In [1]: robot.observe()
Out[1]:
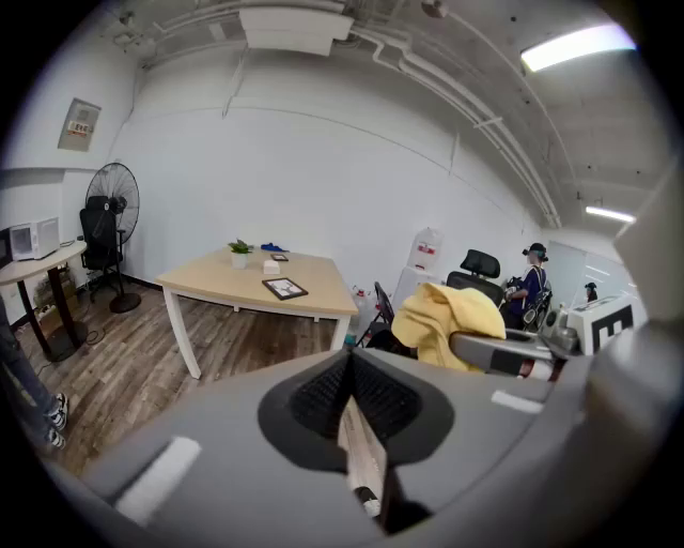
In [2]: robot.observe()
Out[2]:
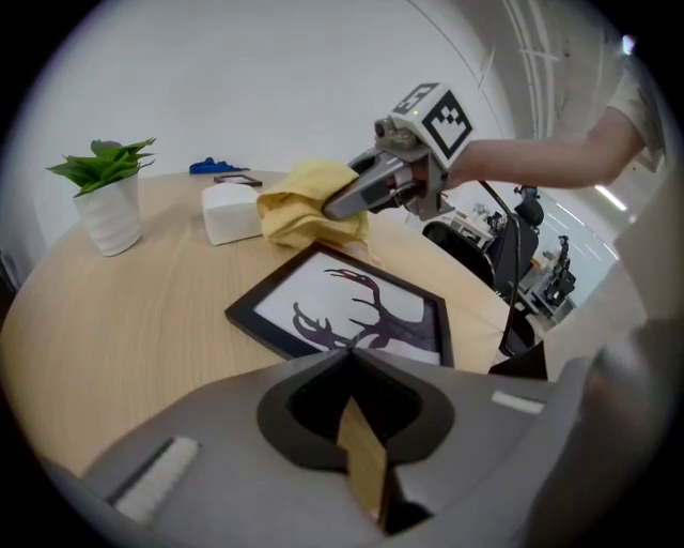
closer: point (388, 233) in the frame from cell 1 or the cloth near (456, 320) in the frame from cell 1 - The cloth near (456, 320) in the frame from cell 1.
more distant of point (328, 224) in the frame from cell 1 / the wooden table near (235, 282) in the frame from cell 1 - Point (328, 224) in the frame from cell 1.
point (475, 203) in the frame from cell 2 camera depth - 5 ft.
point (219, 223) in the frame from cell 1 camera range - 4 ft.
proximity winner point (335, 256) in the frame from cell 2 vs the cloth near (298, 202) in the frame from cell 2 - The cloth near (298, 202) in the frame from cell 2.
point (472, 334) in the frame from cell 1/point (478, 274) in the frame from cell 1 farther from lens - Point (478, 274) in the frame from cell 1.
